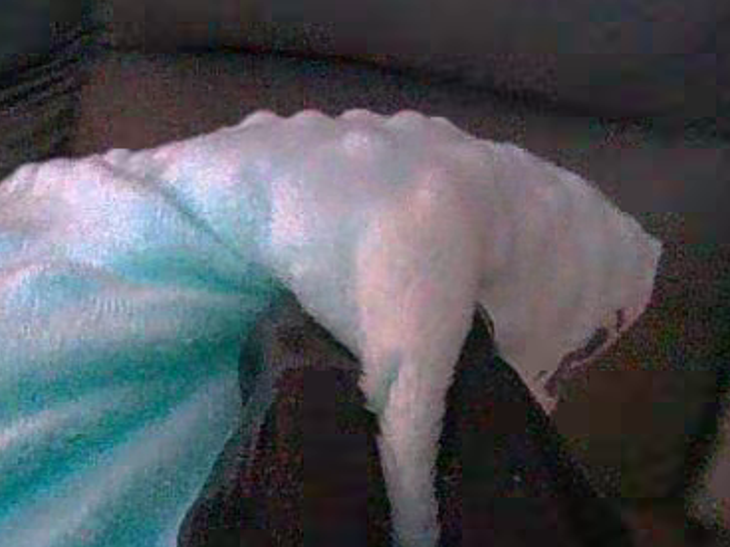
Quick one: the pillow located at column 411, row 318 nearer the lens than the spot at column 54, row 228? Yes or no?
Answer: yes
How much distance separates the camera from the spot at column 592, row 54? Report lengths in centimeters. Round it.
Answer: 48 centimeters
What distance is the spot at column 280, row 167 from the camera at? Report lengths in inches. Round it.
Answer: 4 inches
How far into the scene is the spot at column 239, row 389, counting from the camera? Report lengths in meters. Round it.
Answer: 0.10 meters
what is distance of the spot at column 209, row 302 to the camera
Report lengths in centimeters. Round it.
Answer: 10 centimeters
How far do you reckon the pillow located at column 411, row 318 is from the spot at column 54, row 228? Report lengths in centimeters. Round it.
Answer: 6 centimeters
